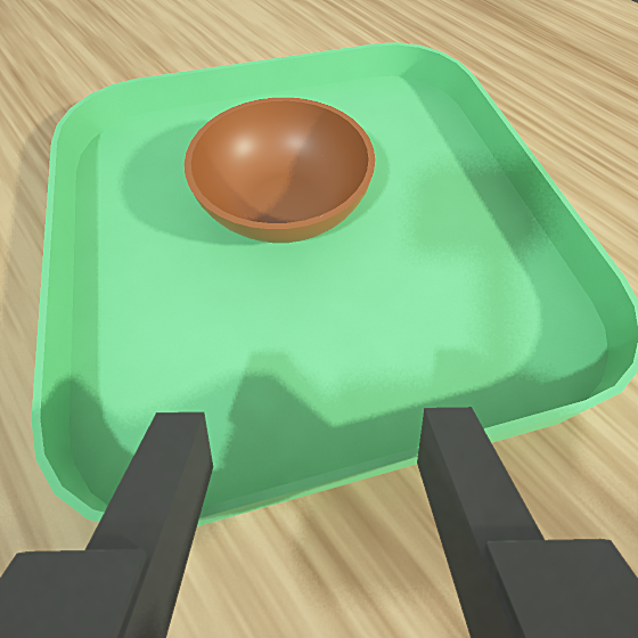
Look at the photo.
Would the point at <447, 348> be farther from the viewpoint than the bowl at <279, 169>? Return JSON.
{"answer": false}
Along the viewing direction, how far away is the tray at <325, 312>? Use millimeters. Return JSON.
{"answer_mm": 177}
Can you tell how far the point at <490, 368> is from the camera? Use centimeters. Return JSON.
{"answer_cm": 16.4}
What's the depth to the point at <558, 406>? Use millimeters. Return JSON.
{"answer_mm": 157}
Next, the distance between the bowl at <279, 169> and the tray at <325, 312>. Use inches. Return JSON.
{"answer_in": 3.4}
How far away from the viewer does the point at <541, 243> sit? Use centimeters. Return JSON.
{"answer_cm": 19.5}
